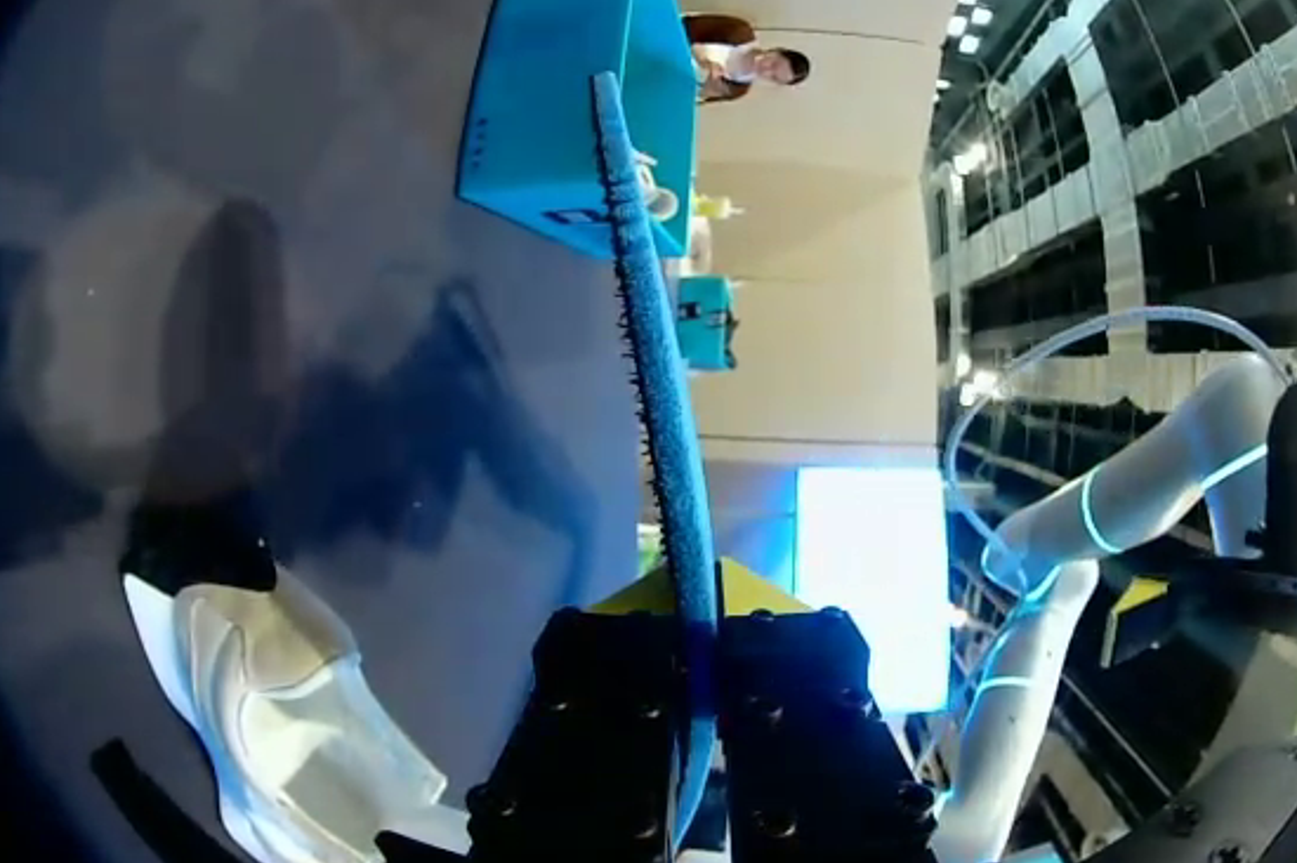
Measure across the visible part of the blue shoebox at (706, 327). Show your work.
Physical span ≈ 32.9 cm
Opposite edges: (706, 277), (706, 369)
Span in the image = 369 - 277 = 92 px
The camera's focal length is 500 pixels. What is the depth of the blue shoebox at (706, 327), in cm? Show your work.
Distance = focal length · physical span / span in the image = 500 · 32.9 / 92 = 178.8 cm
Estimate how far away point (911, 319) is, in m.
2.361
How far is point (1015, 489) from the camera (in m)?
5.090
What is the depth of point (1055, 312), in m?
4.573
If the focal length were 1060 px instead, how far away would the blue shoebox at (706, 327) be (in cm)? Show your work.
Distance = focal length · physical span / span in the image = 1060 · 32.9 / 92 = 379.1 cm
